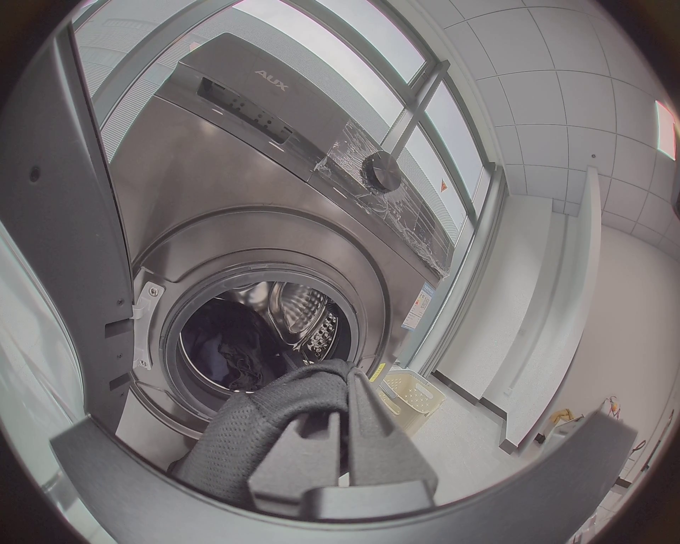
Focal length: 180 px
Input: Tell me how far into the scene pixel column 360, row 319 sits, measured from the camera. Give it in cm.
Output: Its depth is about 31.4cm.
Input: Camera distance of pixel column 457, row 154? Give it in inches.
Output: 59.8in from the camera.
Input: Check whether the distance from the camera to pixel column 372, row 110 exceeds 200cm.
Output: no
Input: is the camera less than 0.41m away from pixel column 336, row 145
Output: yes
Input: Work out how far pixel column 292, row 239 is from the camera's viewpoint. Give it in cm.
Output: About 22.3cm.
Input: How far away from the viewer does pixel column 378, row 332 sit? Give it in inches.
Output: Approximately 13.8in.
